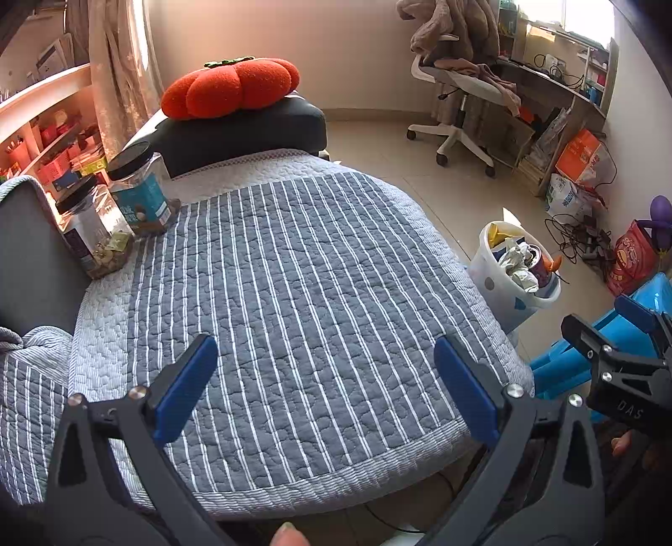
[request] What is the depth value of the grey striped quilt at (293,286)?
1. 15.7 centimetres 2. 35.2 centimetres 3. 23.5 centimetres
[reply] 2
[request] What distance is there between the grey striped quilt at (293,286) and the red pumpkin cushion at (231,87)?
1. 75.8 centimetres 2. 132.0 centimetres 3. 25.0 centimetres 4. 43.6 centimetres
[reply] 4
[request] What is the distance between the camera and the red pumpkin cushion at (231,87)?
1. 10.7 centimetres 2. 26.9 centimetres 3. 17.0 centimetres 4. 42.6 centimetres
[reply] 4
